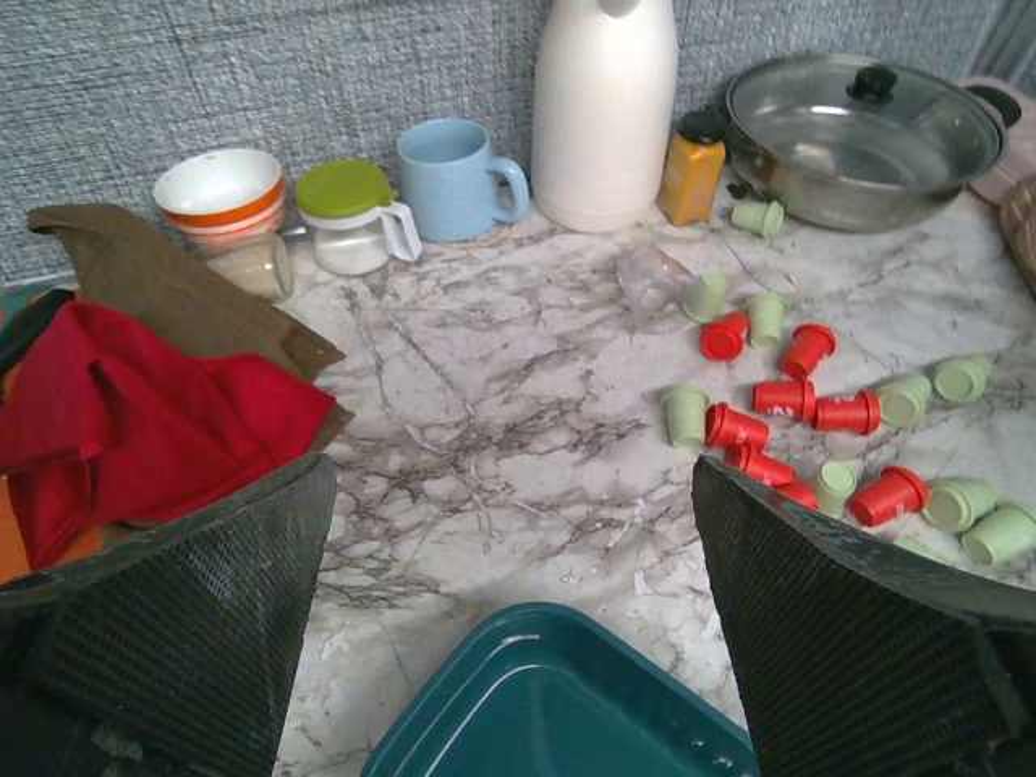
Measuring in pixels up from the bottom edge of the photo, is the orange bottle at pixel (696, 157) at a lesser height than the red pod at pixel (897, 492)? no
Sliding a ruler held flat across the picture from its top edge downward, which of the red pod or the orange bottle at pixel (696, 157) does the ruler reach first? the orange bottle
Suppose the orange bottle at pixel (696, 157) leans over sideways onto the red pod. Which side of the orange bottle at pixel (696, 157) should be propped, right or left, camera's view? right
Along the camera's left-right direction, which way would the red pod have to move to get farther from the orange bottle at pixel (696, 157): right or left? right
